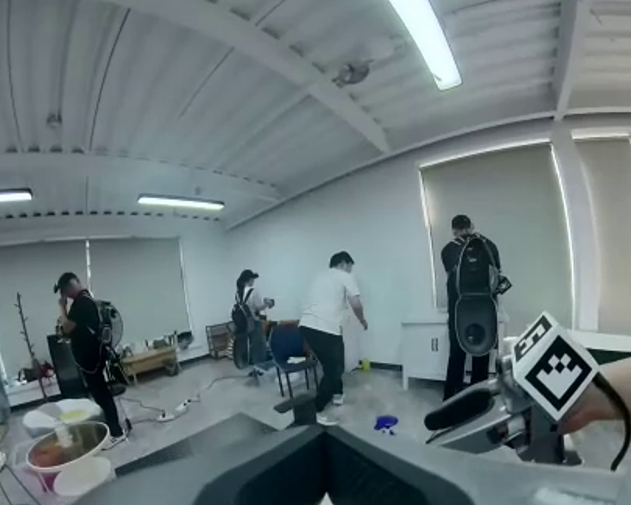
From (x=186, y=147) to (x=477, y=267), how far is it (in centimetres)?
293.2

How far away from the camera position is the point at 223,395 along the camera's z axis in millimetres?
2353

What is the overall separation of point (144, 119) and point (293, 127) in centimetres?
139.0

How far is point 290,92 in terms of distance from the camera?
189.5cm

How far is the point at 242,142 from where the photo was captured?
2492 mm

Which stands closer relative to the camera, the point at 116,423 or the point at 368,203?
the point at 116,423

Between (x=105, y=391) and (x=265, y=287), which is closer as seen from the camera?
(x=105, y=391)

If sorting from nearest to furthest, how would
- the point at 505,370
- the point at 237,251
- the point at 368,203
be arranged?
1. the point at 505,370
2. the point at 368,203
3. the point at 237,251

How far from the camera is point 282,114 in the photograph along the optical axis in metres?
2.168

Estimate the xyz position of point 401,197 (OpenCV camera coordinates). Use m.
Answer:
(1.032, -0.700, 2.824)

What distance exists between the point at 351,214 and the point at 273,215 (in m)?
1.488

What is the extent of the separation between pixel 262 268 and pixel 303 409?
152.10 inches

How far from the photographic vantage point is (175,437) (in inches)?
57.97

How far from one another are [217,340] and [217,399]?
199.2 centimetres

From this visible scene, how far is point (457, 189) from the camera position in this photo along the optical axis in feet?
8.126

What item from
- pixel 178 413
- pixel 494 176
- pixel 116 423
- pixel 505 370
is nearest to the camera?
pixel 505 370

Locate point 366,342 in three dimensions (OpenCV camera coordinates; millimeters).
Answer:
(699, 1186, 2935)

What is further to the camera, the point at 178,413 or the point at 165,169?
the point at 165,169

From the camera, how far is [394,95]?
2.000 metres

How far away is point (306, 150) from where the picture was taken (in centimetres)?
284.3

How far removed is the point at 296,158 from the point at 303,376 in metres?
2.740

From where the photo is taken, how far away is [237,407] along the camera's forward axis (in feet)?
6.709

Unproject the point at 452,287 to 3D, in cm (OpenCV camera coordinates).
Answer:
(106.7, 23.5, 166.0)
